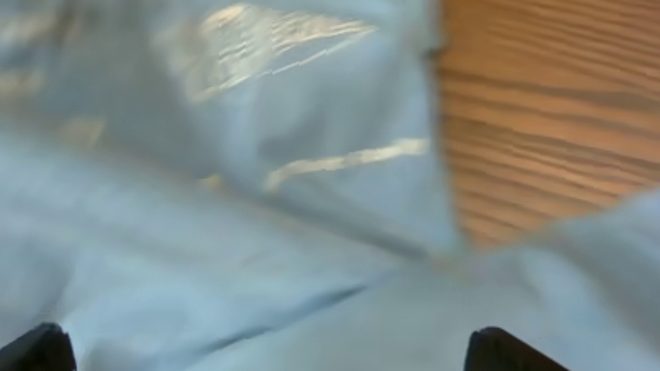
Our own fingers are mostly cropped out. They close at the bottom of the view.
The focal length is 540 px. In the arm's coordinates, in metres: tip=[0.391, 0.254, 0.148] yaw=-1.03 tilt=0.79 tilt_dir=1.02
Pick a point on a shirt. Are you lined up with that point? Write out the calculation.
Shirt: at (239, 159)
Where the gripper would land, going straight down: (423, 323)
Offset right in the image: about -0.090 m
Offset up in the image: about 0.081 m
Image right, in the arm's axes = (cos(yaw), sin(yaw)) = (cos(-1.03), sin(-1.03)) = (0.515, -0.857)
Image up, in the arm's axes = (-sin(yaw), cos(yaw)) = (0.857, 0.515)
Move = offset right * image right + offset up * image up = -0.090 * (0.515, -0.857) + 0.081 * (0.857, 0.515) = (0.023, 0.119) m
Goal = tip + move = (0.391, 0.254) + (0.023, 0.119) = (0.414, 0.373) m
Length of the move = sqrt(0.023^2 + 0.119^2) = 0.121 m
Lined up (within 0.02 m)? 0.121 >= 0.02, so no
